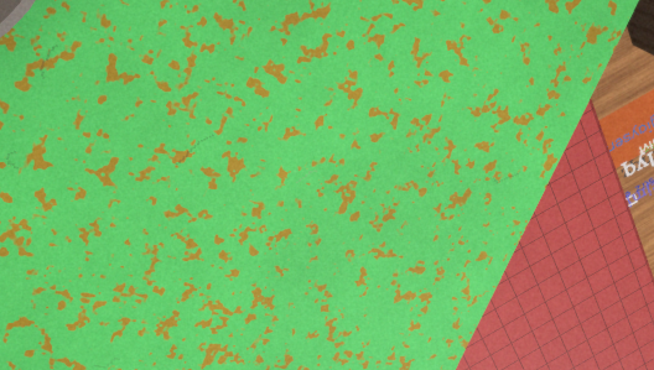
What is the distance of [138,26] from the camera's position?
282 mm

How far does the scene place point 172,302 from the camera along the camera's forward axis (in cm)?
32.7

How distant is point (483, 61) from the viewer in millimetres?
317

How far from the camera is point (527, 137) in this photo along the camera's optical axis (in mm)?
335

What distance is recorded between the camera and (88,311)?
0.320 meters

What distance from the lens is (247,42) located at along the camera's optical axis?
29.2 cm

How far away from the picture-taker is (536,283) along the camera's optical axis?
0.367 m

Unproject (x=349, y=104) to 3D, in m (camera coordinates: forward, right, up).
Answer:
(0.311, 0.008, 0.029)

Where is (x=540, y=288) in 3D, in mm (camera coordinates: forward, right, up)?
(368, 90, -44)

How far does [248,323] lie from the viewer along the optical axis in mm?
339

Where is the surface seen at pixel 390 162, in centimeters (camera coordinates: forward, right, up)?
(32.5, 2.4, 0.8)

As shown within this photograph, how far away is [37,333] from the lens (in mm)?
319
